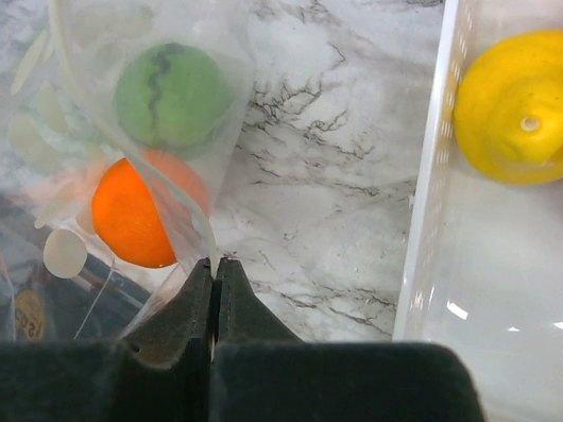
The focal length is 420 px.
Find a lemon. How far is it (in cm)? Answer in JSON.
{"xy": [518, 106], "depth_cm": 17.3}
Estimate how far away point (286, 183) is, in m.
0.32
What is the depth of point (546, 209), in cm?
24.3
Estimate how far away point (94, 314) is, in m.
0.44
